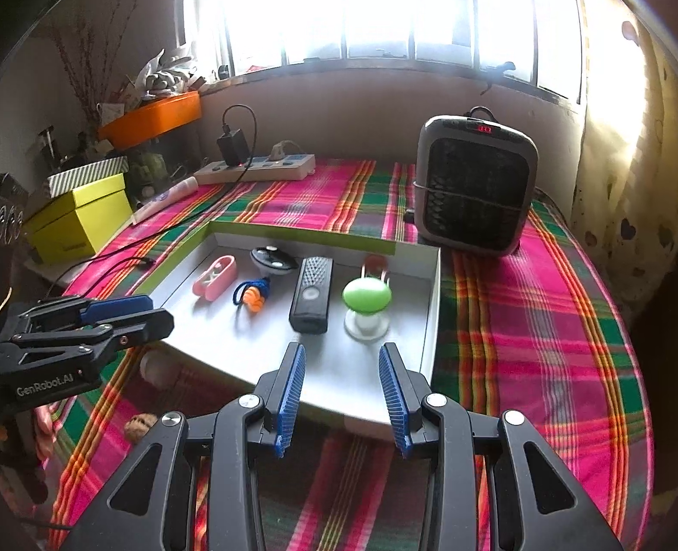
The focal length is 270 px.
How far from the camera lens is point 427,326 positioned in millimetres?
186

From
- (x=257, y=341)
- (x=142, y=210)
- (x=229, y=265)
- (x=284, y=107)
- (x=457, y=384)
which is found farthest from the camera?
(x=284, y=107)

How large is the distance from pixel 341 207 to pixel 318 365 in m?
0.224

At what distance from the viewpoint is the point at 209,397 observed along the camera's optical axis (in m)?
0.153

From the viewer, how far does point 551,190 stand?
443 mm

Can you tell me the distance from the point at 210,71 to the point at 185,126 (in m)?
0.159

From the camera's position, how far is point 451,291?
0.710 feet

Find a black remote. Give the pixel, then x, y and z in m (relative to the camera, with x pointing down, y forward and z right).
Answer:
(312, 294), at (0.014, 0.191, -0.019)

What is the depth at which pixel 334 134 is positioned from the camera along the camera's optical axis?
518mm

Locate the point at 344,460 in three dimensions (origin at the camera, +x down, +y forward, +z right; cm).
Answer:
(10.4, 12.3, 0.3)

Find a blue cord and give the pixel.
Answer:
(250, 296)

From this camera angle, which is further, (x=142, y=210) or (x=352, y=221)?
(x=142, y=210)

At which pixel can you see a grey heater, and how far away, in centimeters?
(475, 185), 20.3 centimeters

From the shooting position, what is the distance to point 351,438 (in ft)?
0.432

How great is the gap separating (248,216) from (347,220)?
0.137 metres

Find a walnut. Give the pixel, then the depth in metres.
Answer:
(140, 427), 0.109 metres

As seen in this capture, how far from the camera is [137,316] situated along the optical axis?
120 mm

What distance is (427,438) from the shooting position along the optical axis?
6.4cm

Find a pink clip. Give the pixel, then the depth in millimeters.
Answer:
(214, 277), 227 millimeters

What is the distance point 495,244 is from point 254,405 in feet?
0.801

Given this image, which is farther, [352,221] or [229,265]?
[352,221]

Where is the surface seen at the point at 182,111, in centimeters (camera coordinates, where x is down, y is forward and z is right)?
(-37.4, 43.7, -35.2)

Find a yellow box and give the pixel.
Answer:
(78,218)
